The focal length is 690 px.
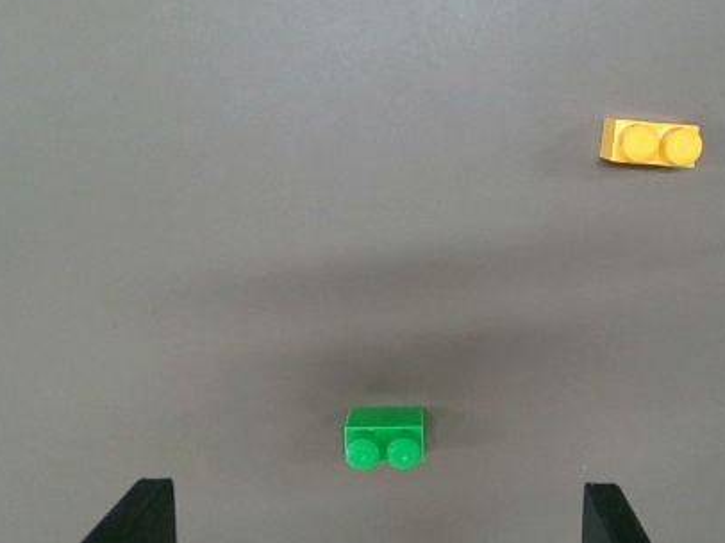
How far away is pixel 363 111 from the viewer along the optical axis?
0.533 m

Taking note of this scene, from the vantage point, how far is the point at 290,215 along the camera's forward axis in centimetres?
55.8

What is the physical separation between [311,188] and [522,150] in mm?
168

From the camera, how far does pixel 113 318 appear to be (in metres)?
0.591

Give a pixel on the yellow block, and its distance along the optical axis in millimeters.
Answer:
(652,142), 471 millimeters

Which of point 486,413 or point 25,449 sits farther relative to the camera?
point 25,449

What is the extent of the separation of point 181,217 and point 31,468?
264 millimetres

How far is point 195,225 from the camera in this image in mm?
566

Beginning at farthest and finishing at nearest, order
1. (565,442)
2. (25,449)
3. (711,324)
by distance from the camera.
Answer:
(25,449) > (565,442) > (711,324)

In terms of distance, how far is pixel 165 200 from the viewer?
1.846ft

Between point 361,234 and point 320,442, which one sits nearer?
point 361,234

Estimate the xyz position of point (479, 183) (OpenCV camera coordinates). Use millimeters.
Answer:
(93, -70, 539)

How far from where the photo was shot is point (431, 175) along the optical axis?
1.775 feet

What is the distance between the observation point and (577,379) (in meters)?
0.573

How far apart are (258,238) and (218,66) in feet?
0.447

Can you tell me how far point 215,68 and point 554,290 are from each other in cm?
32.0

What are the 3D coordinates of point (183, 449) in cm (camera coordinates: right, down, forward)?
(-15.2, 15.1, 61.6)

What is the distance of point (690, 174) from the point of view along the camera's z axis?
1.719ft
